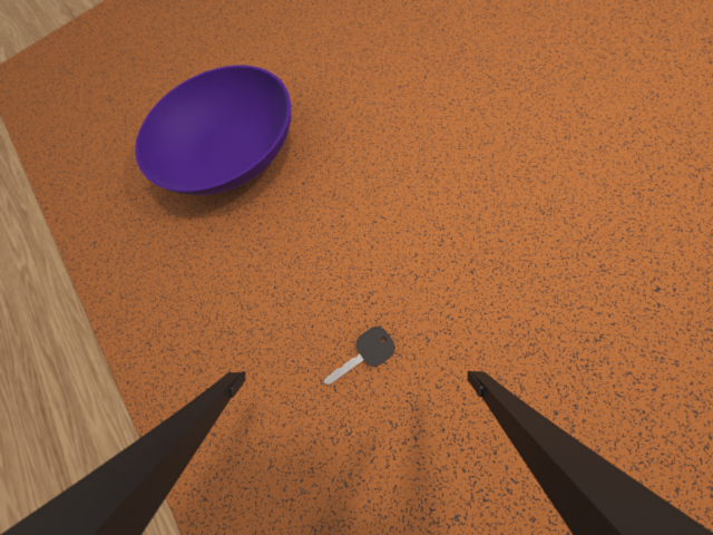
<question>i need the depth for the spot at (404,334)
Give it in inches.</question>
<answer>9.1 inches</answer>
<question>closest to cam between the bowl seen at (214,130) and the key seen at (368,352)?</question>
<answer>The key</answer>
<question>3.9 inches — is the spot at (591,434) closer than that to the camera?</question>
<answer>No</answer>
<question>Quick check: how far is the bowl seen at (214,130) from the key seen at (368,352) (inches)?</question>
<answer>11.2 inches</answer>
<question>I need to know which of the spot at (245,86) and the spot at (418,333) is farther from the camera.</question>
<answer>The spot at (245,86)</answer>
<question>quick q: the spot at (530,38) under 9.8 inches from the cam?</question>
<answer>No</answer>
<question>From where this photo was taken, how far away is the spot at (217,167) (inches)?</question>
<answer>12.6 inches</answer>
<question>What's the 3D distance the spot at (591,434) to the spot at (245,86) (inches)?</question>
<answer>16.1 inches</answer>
